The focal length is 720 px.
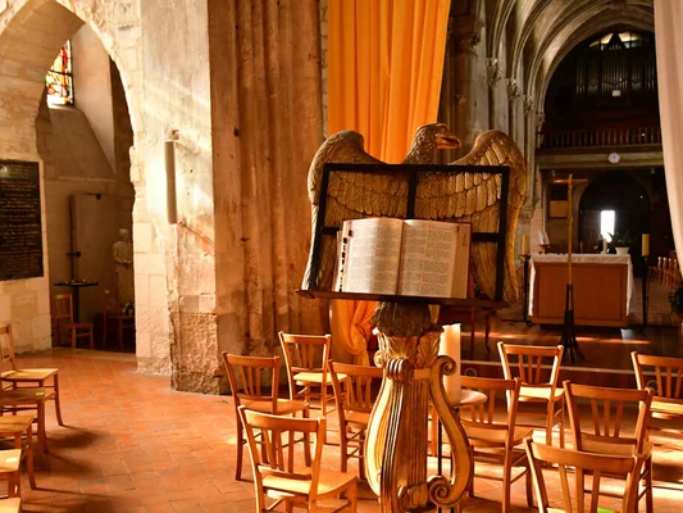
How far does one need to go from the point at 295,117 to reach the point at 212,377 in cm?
247

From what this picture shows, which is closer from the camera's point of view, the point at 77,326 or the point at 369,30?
the point at 369,30

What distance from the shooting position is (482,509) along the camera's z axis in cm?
372

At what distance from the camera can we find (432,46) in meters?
5.98

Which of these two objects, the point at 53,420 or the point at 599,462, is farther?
the point at 53,420

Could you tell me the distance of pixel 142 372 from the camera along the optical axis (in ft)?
23.5

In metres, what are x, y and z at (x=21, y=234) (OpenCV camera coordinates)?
(-3.77, -0.26, 8.50)

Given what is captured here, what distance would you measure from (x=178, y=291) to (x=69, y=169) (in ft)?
17.9

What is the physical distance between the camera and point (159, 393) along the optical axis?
20.8ft

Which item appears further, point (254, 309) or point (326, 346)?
point (254, 309)

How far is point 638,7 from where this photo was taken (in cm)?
1857

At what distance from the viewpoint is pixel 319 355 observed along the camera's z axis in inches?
279

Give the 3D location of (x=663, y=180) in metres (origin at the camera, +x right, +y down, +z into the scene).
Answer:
(8.84, -2.10, 19.54)

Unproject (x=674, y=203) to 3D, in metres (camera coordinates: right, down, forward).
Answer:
(2.47, -0.39, 5.27)

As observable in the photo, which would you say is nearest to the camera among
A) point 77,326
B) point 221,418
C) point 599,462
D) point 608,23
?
point 599,462

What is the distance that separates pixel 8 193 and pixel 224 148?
347cm

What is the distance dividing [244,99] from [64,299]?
15.6 ft

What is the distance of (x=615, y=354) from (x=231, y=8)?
4862 millimetres

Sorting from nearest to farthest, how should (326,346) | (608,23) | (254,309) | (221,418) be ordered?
(326,346)
(221,418)
(254,309)
(608,23)

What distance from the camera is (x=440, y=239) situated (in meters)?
2.37

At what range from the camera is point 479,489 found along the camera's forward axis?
4019mm

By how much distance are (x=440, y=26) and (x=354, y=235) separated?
3988mm

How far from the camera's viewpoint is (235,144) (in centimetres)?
640
